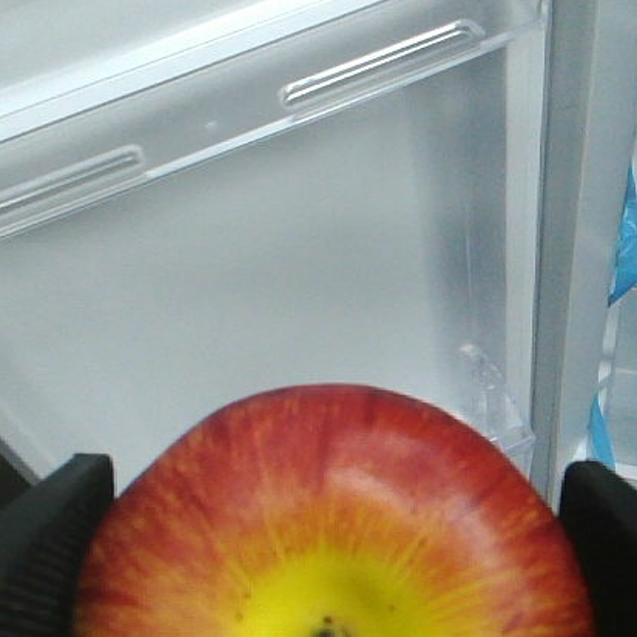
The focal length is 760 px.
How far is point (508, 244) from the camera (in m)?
0.450
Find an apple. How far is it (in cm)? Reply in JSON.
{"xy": [332, 554], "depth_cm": 9.3}
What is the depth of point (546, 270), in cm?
53.7
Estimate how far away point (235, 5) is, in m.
0.318
